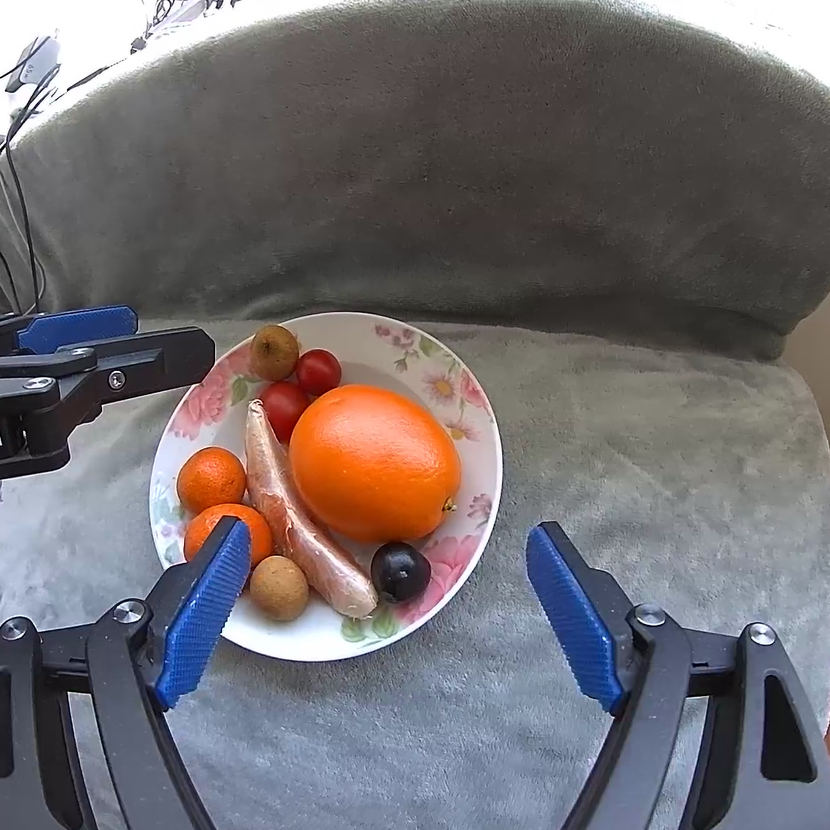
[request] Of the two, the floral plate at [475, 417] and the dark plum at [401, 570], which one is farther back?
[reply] The floral plate is further.
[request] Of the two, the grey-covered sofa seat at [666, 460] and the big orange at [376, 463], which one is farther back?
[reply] The grey-covered sofa seat is further.
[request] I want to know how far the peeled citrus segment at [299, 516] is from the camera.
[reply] 17.9 cm from the camera.
